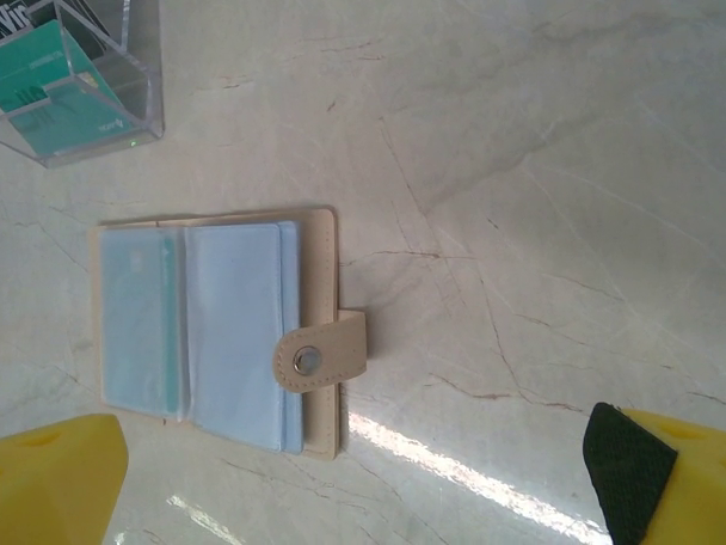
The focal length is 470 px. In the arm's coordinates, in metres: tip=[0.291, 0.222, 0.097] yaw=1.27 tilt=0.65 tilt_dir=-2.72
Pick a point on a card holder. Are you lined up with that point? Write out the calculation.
Card holder: at (333, 332)
Going straight down, the gripper lands at: (464, 359)
Gap right in the image ≈ -0.042 m
Gap up in the image ≈ 0.010 m
Image right, in the arm's axes = (cos(yaw), sin(yaw)) = (cos(1.27), sin(1.27)) = (0.296, 0.955)
Image up, in the arm's axes = (-sin(yaw), cos(yaw)) = (-0.955, 0.296)
Move = gap right · image right + gap up · image up = -0.042 · (0.296, 0.955) + 0.010 · (-0.955, 0.296) = (-0.022, -0.037) m
New position = tip + move = (0.291, 0.222) + (-0.022, -0.037) = (0.269, 0.185) m
Distance to move = √((-0.022)² + (-0.037)²) = 0.043 m
Lined up (within 0.02 m)? 0.043 ≥ 0.02, so no
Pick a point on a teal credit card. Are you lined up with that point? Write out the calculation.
Teal credit card: at (14, 73)
Going straight down, the gripper lands at: (464, 359)
Gap right in the image ≈ -0.215 m
Gap up in the image ≈ 0.132 m
Image right, in the arm's axes = (cos(yaw), sin(yaw)) = (cos(1.27), sin(1.27)) = (0.296, 0.955)
Image up, in the arm's axes = (-sin(yaw), cos(yaw)) = (-0.955, 0.296)
Move = gap right · image right + gap up · image up = -0.215 · (0.296, 0.955) + 0.132 · (-0.955, 0.296) = (-0.190, -0.166) m
New position = tip + move = (0.291, 0.222) + (-0.190, -0.166) = (0.101, 0.056) m
Distance to move = √((-0.190)² + (-0.166)²) = 0.252 m
Lined up (within 0.02 m)? 0.252 ≥ 0.02, so no
